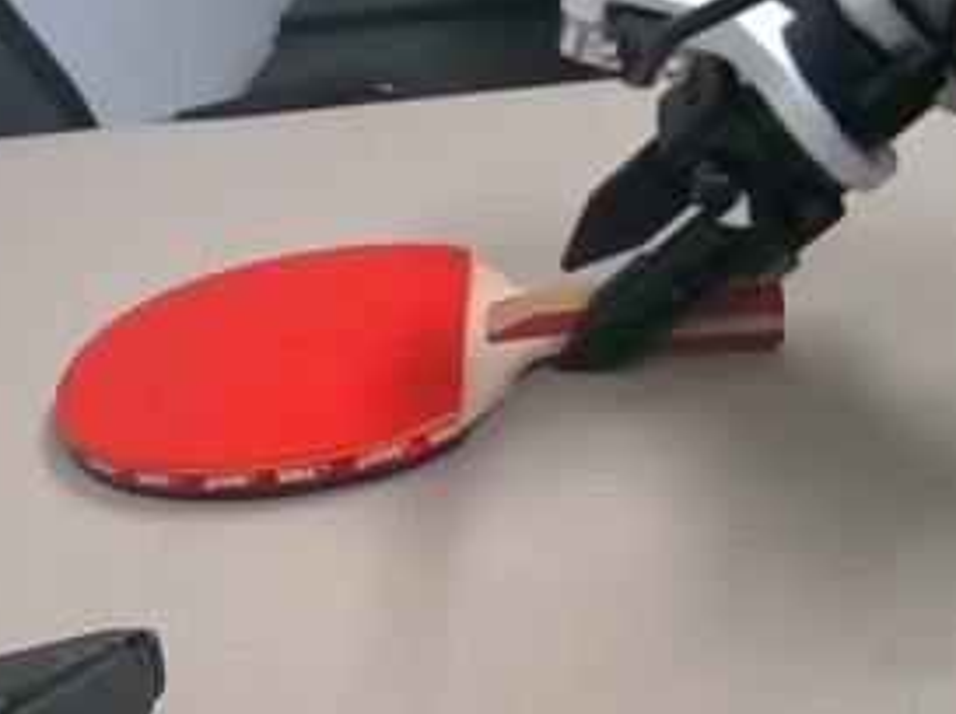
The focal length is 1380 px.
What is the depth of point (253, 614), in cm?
39.9
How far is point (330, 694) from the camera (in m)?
0.368
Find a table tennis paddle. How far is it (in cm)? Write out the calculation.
Pixel: (320, 369)
Endpoints: (58, 413), (573, 327)
Span in the image = √((573 - 58)² + (413 - 327)²) = 522 px
Actual span ≈ 18.5 cm
Distance = focal length × actual span / span in the image = 1380 × 18.5 / 522 = 48.9 cm
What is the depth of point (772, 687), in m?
0.347
